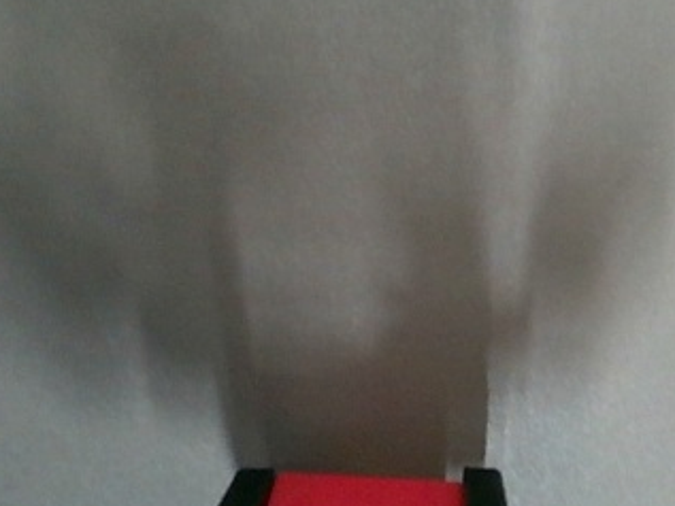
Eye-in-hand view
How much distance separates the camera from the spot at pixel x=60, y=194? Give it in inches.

5.9

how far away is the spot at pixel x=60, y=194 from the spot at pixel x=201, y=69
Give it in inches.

1.3

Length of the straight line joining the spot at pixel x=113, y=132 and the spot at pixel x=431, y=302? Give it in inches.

2.5

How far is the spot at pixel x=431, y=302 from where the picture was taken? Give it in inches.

6.0

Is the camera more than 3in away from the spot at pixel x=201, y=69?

yes

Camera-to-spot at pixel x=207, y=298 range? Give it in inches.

6.1

